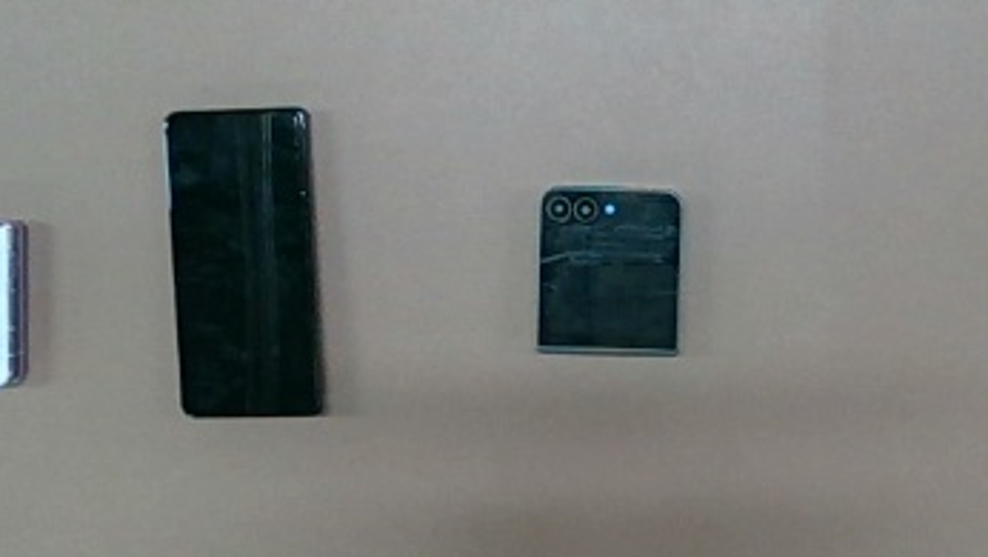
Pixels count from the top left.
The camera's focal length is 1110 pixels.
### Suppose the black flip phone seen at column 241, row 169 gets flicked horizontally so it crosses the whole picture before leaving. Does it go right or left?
right

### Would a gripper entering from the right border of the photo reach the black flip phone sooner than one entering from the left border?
no

